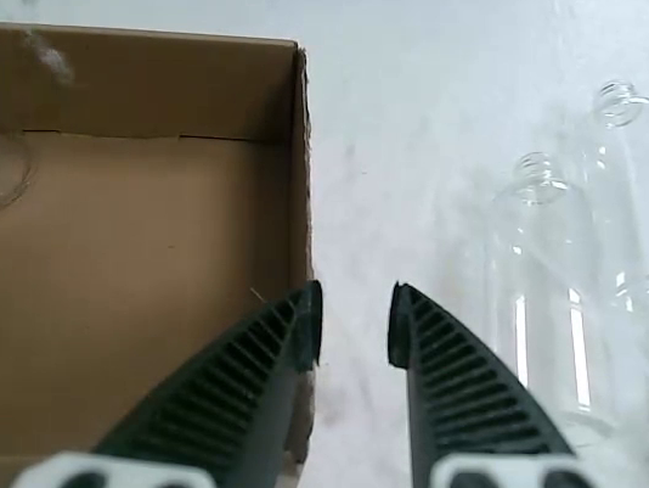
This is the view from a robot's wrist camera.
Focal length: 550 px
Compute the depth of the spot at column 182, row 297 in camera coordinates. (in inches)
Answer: Around 8.6 inches.
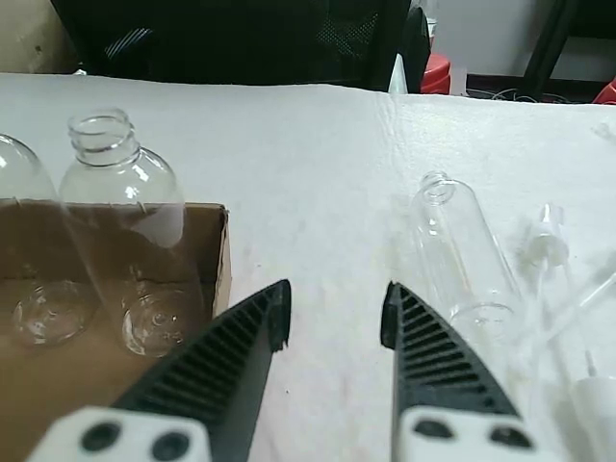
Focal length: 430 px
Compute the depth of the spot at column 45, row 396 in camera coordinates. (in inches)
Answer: Around 7.5 inches.
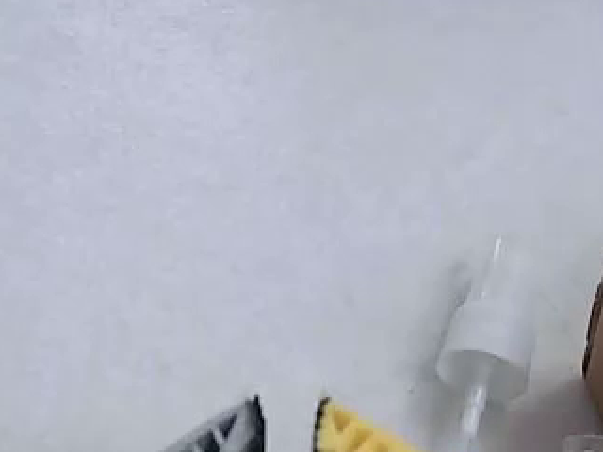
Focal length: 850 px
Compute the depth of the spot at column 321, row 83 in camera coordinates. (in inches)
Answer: Around 12.3 inches.
